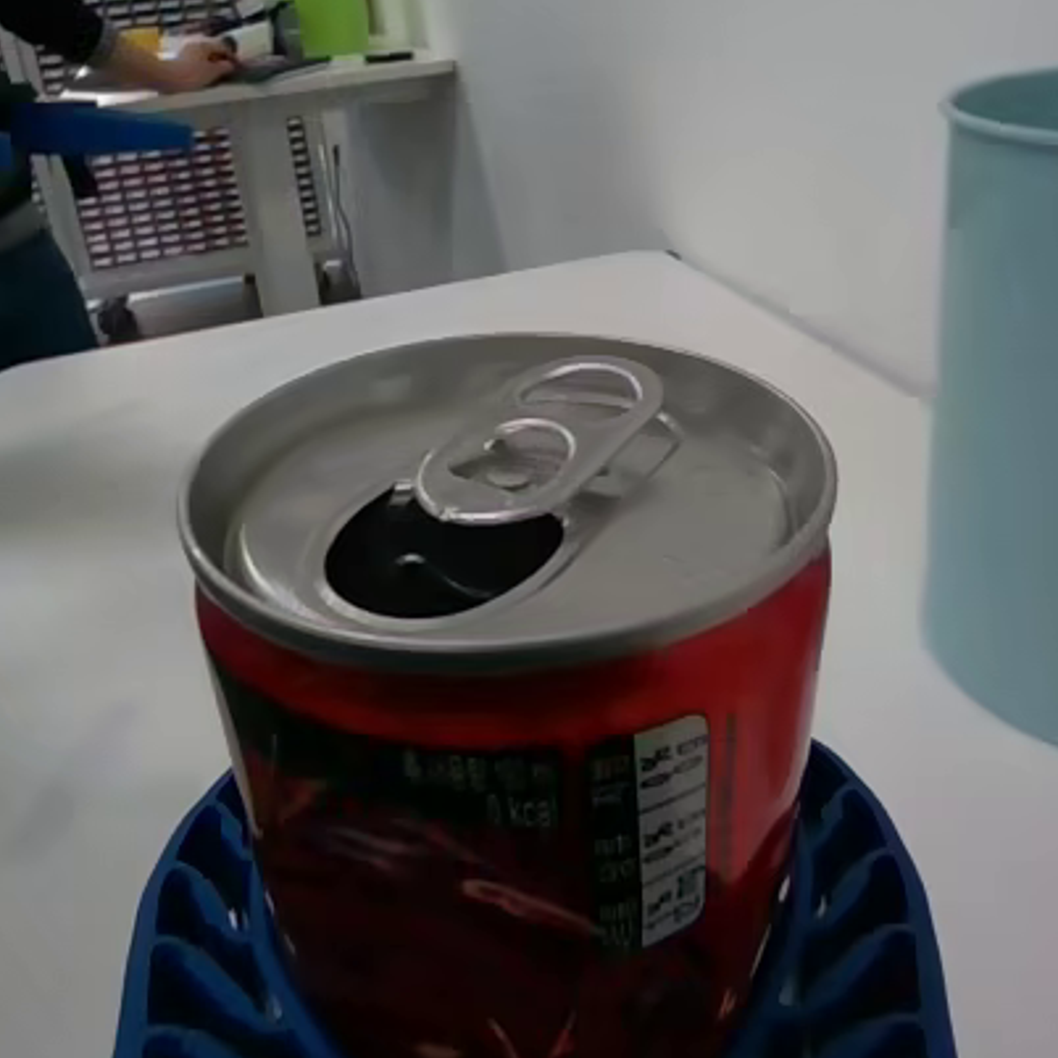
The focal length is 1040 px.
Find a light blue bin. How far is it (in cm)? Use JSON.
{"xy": [1054, 401], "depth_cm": 33.4}
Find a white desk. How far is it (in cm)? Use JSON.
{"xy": [90, 611], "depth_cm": 51.3}
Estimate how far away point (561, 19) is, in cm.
112.2
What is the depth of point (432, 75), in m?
1.63
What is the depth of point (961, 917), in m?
0.32
